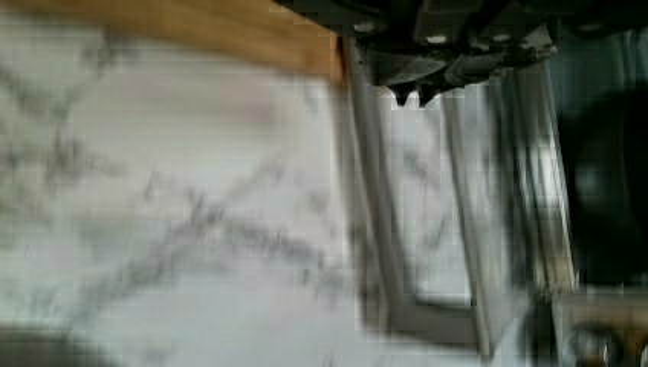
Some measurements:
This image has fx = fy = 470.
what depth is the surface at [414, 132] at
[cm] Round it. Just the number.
37

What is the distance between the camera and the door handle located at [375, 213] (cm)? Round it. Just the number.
29

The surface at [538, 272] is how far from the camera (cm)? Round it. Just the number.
40

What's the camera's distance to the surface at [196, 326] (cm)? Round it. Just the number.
25

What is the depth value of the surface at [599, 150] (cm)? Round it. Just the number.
38

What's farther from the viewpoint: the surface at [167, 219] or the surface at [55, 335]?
surface at [167, 219]

